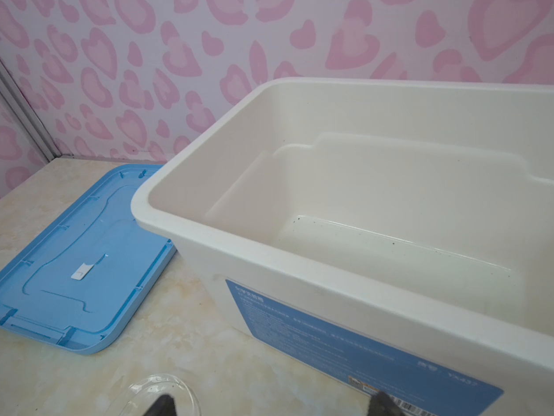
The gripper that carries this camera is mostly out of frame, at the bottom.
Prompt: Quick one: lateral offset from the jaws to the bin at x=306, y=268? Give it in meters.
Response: From here, 0.021 meters right.

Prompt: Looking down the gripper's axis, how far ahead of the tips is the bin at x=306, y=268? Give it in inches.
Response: About 2.6 inches, forward only.

